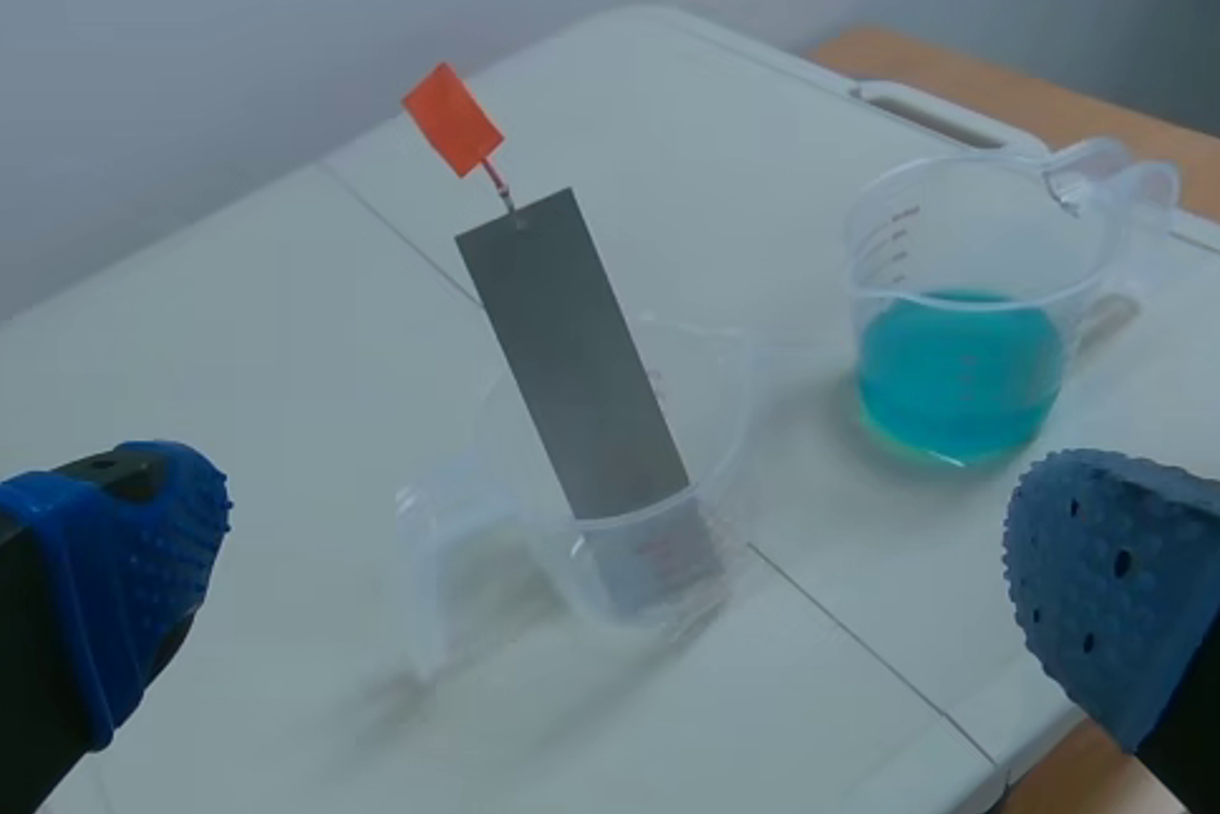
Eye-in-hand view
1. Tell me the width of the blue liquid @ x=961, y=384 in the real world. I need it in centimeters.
To grasp the blue liquid @ x=961, y=384, the gripper must open about 7.1 cm.
